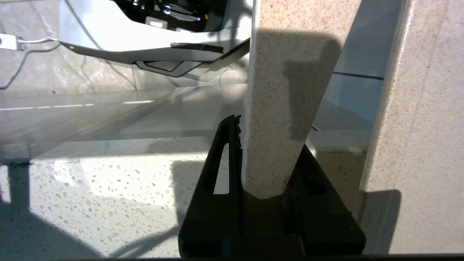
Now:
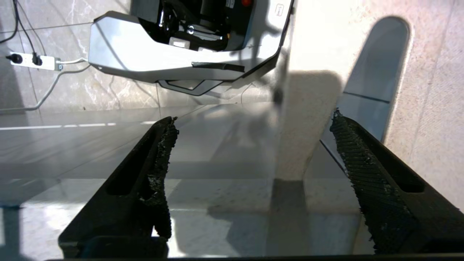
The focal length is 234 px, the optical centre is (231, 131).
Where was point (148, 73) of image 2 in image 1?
[125, 54]
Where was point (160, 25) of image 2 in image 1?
[134, 4]
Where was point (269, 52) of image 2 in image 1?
[247, 34]
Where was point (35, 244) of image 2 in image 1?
[44, 198]
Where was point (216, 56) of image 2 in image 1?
[194, 36]
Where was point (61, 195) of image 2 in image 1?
[66, 152]
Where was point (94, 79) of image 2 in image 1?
[63, 61]
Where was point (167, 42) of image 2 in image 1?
[144, 21]
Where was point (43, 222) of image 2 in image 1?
[52, 176]
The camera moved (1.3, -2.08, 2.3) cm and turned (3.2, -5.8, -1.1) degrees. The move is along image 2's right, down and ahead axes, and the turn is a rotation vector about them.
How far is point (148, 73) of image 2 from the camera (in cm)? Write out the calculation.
Match in image 1: (125, 54)
Lens distortion: small
With the camera's turn undone = (125, 54) rotated by (-3.2, 5.8, 1.1) degrees = (155, 69)
Disparity in x = 155 − 148 = 7 px, too small to triangulate
Depth by eye ≈ 75.5 cm
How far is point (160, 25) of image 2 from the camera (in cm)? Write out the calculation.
Match in image 1: (134, 4)
Lens distortion: small
With the camera's turn undone = (134, 4) rotated by (-3.2, 5.8, 1.1) degrees = (165, 23)
Disparity in x = 165 − 160 = 5 px, too small to triangulate
Depth by eye ≈ 75.0 cm
